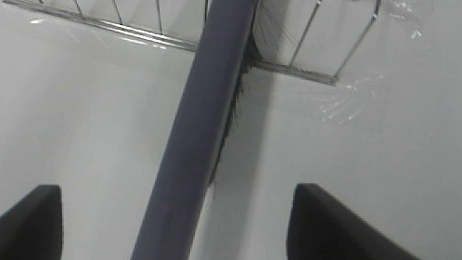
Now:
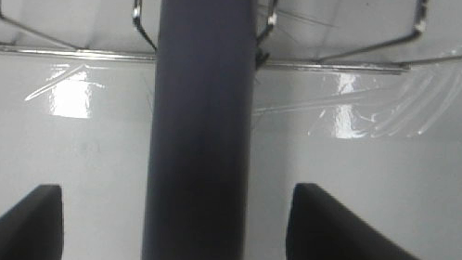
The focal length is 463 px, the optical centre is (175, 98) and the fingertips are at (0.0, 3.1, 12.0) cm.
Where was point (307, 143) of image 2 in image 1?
[278, 117]
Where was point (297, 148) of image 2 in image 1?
[271, 118]
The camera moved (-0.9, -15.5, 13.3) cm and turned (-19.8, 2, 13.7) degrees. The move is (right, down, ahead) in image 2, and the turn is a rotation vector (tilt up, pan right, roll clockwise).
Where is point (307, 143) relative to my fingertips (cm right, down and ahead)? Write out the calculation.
Same point in image 1: (278, 117)
Lens distortion: small
Without the rotation = (278, 117) rotated by (19.8, -2, -13.7) degrees = (248, -70)
Disparity in y = -70 - 143 = -213 px
Pixels from centre = -70 - 98 = -168 px
Depth = (focal length × move down - pixels from centre × move ahead) / disparity = (463 × (-15.5) - (-168) × 13.3) / (-213) = (-7176.5 - (-2234.4)) / (-213) = -4942.1 / (-213) = 23.2 cm
Right of the camera = (x - centre x) × depth / focal length = (307 - 175) × 23.2 / 463 = 6.6 cm
Down from the camera = (y - centre y) × depth / focal length = (143 - 98) × 23.2 / 463 = 2.3 cm
Offset = (right, down, depth) - fingertips = (6.6, 2.3, 23.2) - (0.0, 3.1, 12.0) = (6.6, -0.8, 11.2) cm
If I closed now, would that point be between the fingertips? no
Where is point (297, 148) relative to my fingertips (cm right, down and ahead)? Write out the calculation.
Same point in image 1: (271, 118)
Lens distortion: small
Without the rotation = (271, 118) rotated by (19.8, -2, -13.7) degrees = (241, -68)
Disparity in y = -68 - 148 = -216 px
Pixels from centre = -68 - 98 = -166 px
Depth = (focal length × move down - pixels from centre × move ahead) / disparity = (463 × (-15.5) - (-166) × 13.3) / (-216) = (-7176.5 - (-2207.8)) / (-216) = -4968.7 / (-216) = 23.0 cm
Right of the camera = (x - centre x) × depth / focal length = (297 - 175) × 23.0 / 463 = 6.1 cm
Down from the camera = (y - centre y) × depth / focal length = (148 - 98) × 23.0 / 463 = 2.5 cm
Offset = (right, down, depth) - fingertips = (6.1, 2.5, 23.0) - (0.0, 3.1, 12.0) = (6.1, -0.6, 11.0) cm
If I closed now, would that point be between the fingertips? no
